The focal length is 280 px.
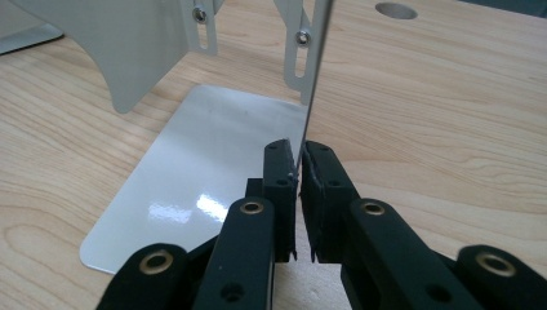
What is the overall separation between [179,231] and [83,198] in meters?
0.054

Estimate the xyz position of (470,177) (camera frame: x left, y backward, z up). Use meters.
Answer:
(-0.118, -0.166, -0.014)

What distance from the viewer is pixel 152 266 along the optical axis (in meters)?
0.058

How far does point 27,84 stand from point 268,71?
0.173 metres

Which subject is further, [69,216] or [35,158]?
[35,158]

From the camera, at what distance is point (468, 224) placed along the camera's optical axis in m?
0.145

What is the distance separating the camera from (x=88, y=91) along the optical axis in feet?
0.641

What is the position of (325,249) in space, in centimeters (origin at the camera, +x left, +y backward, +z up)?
(-1.5, -7.9, -2.7)

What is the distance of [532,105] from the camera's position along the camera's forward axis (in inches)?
8.69

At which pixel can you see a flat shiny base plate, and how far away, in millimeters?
(213, 175), 155 millimeters

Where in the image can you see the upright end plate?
(316,63)

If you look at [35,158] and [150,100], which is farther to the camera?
[150,100]

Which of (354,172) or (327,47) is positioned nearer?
(354,172)

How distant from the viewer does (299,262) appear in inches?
4.96

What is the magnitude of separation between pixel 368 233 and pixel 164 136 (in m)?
0.143

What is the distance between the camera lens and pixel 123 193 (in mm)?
143

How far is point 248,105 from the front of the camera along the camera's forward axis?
0.644 feet

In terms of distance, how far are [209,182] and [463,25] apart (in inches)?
13.54

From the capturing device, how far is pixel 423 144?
0.183 metres
